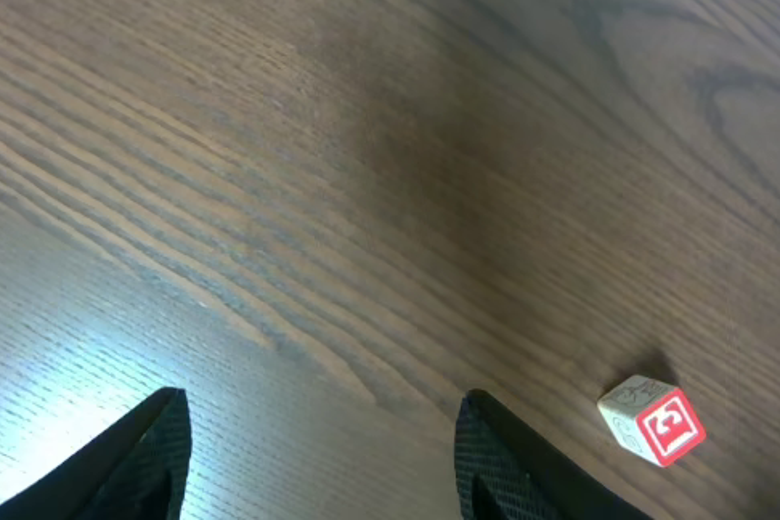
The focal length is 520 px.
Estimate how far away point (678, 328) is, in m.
0.294
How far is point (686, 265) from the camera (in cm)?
29.6
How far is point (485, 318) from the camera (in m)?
0.281
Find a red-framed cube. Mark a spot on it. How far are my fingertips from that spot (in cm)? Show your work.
Where the fingertips would meet: at (313, 416), depth ≈ 9.5 cm
Red-framed cube: at (650, 421), depth ≈ 25.7 cm
Ahead = object depth − fingertip depth = 25.7 − 9.5 = 16.2 cm
Right of the fingertips ≈ 16.6 cm
Down from the fingertips ≈ 6.1 cm
Straight-line distance = √(ahead² + right² + down²) = √(16.2² + 16.6² + 6.1²) = 24.0 cm
